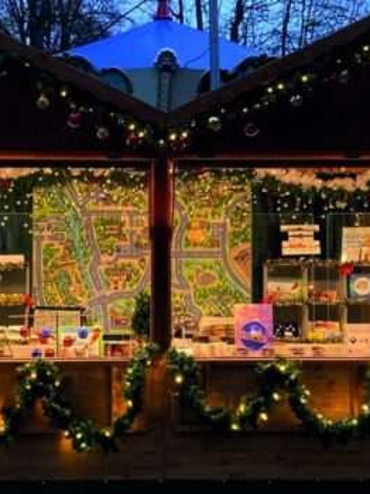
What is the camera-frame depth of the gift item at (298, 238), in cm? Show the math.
Edge pixels: (280, 242), (320, 242)
Physical size across the view ~ 35.6 cm
Size in pixels = 320 - 280 = 40 px
Focal length ~ 1010 px
Distance from the camera = focal length * physical size / size in pixels = 1010 * 35.6 / 40 = 898.9 cm
